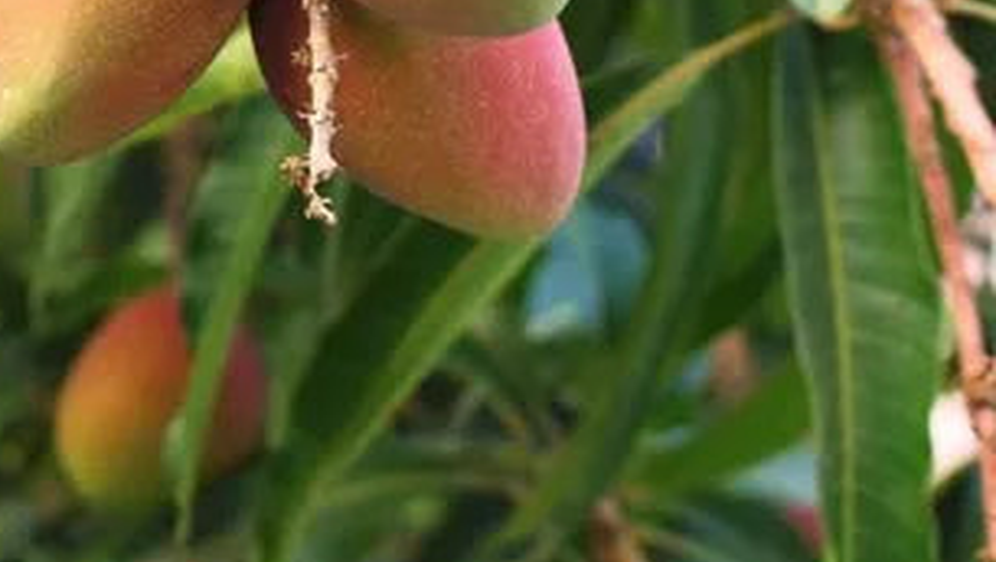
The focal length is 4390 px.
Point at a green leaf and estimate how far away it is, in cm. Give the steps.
Location: (226, 279)
Edge pixels: (181, 534), (262, 102)
Span in the image = sqrt((262 - 181)^2 + (534 - 102)^2) = 440 px
Physical span: about 15.5 cm
Distance from the camera = focal length * physical span / span in the image = 4390 * 15.5 / 440 = 154.6 cm
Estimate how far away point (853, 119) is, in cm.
150.5
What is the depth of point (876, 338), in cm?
144.9
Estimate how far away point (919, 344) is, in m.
1.439
